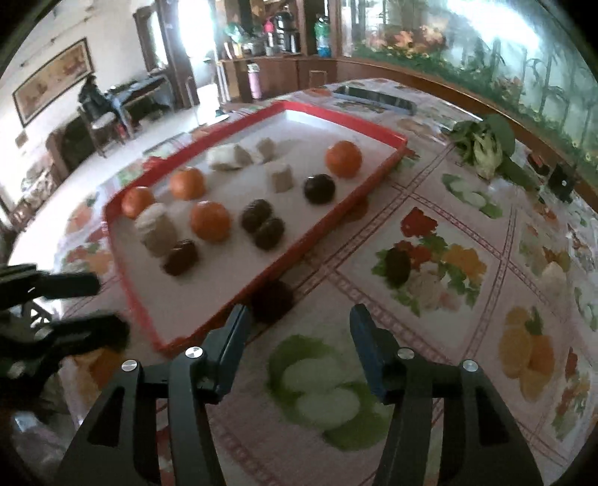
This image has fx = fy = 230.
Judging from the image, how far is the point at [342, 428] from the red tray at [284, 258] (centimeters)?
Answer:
Looks like 10.5 cm.
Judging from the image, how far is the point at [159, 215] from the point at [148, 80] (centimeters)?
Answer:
Looks like 372.4 cm.
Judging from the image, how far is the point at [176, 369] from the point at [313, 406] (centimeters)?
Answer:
Looks like 7.9 cm.
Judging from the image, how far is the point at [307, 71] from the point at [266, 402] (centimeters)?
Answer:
Looks like 153.8 cm.
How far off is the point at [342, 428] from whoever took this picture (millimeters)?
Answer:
96 mm.
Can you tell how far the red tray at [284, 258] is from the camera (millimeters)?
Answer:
134 mm from the camera.
